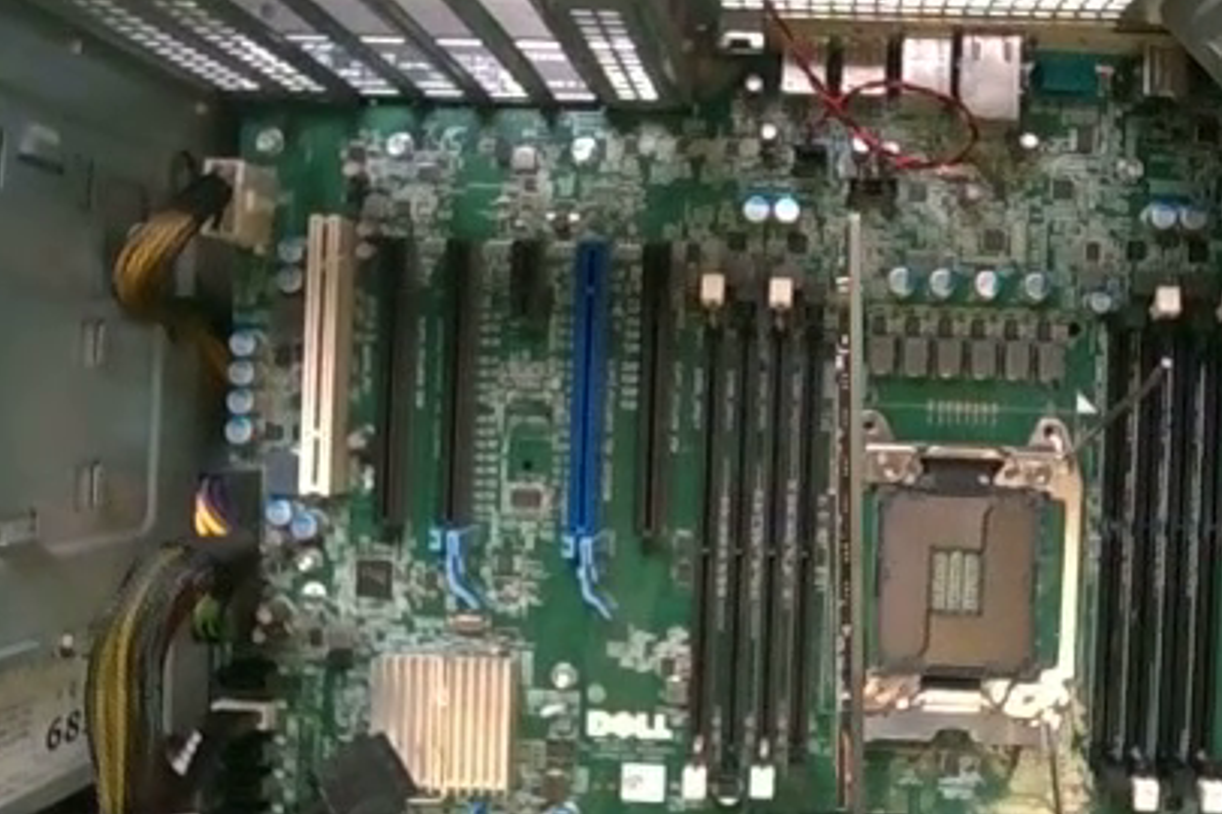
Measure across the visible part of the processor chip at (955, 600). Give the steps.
Physical span ≈ 5.8 cm
Edges: (950, 678), (963, 491)
Span in pixels = √((963 - 950)² + (678 - 491)²) = 187 px
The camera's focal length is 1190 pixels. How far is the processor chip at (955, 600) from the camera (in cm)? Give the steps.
Depth = focal length · physical span / span in pixels = 1190 · 5.8 / 187 = 36.9 cm
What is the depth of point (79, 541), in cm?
31.4
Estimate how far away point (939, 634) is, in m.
0.370
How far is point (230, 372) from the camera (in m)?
0.369
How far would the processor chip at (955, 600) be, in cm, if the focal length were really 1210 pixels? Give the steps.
Depth = focal length · physical span / span in pixels = 1210 · 5.8 / 187 = 37.5 cm
